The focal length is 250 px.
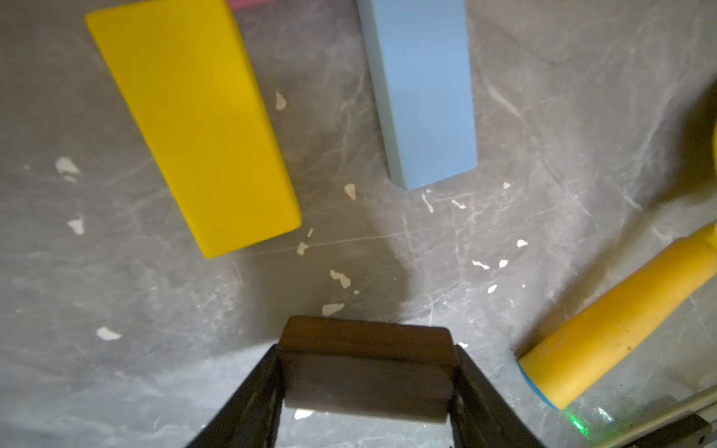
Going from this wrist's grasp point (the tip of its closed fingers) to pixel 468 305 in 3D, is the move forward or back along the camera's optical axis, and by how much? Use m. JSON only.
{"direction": "forward", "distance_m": 0.032}

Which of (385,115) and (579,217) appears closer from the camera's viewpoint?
(385,115)

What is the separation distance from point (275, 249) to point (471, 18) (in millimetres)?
107

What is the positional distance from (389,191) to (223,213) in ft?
0.194

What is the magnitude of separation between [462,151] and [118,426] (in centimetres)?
16.7

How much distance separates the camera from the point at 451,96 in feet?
0.265

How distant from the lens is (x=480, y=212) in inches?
4.48

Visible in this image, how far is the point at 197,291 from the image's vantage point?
9.3 cm

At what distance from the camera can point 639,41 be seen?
0.109m

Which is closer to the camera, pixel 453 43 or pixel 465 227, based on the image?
pixel 453 43

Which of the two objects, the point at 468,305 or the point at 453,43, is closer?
the point at 453,43

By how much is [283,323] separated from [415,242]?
0.064 m

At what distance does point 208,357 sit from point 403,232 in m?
0.093

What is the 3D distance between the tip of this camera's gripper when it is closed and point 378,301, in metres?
0.025

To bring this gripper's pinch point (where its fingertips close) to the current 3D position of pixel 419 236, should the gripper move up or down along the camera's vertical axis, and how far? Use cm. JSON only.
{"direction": "up", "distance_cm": 4.2}

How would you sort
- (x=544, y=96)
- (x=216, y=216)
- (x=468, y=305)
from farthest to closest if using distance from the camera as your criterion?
(x=468, y=305)
(x=544, y=96)
(x=216, y=216)

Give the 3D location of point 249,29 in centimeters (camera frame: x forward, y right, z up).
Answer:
(7.5, -3.3, 5.3)

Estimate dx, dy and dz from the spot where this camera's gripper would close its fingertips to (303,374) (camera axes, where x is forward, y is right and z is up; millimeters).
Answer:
(-11, -19, 1)

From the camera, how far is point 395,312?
118 mm

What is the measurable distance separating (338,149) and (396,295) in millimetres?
66

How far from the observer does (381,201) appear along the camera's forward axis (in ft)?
0.331

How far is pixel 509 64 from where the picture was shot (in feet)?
0.321

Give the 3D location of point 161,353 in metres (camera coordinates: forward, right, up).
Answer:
(0.097, -0.077, -0.050)

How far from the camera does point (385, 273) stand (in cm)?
11.1

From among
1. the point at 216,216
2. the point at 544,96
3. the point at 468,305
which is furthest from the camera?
the point at 468,305

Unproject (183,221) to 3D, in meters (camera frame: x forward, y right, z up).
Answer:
(0.086, -0.061, -0.002)

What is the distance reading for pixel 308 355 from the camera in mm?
82
